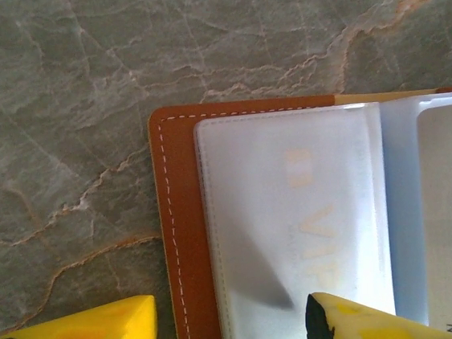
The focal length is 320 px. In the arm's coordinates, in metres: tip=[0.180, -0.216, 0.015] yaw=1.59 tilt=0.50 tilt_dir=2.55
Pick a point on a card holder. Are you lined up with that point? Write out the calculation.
Card holder: pixel (293, 181)
Spot straight below the gripper: (228, 310)
Gap right in the picture ≈ 0.020 m
Gap up in the picture ≈ 0.039 m
Picture right, in the arm's axes = (cos(yaw), sin(yaw)) = (cos(1.59), sin(1.59)) = (-0.019, 1.000)
Picture up, in the arm's axes = (-sin(yaw), cos(yaw)) = (-1.000, -0.019)
Move = gap right × picture right + gap up × picture up = 0.020 × (-0.019, 1.000) + 0.039 × (-1.000, -0.019) = (-0.039, 0.019) m
Target = tip + move = (0.180, -0.216) + (-0.039, 0.019) = (0.141, -0.197) m
Length of the move = √((-0.039)² + 0.019²) = 0.043 m
Lined up (within 0.02 m)? 0.043 ≥ 0.02, so no
